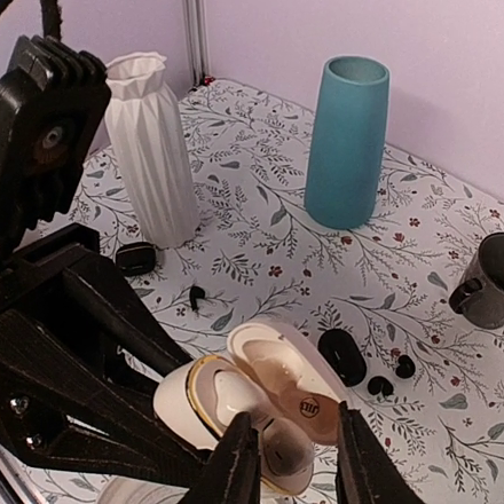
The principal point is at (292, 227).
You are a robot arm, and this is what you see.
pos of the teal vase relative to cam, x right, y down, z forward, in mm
(59, -91, 421)
